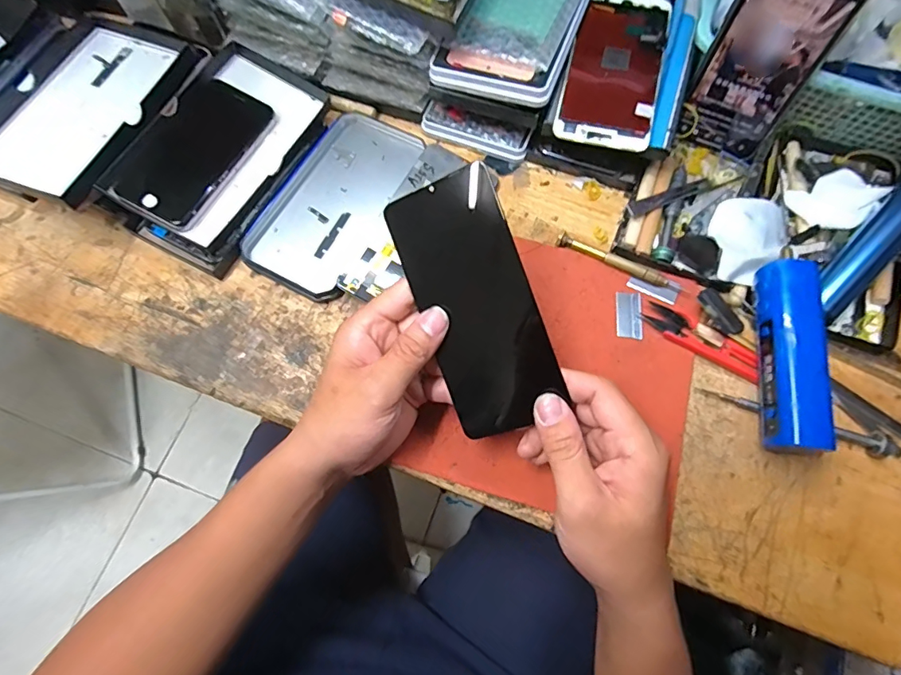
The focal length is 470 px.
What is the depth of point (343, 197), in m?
0.415
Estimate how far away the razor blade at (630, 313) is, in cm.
36.8
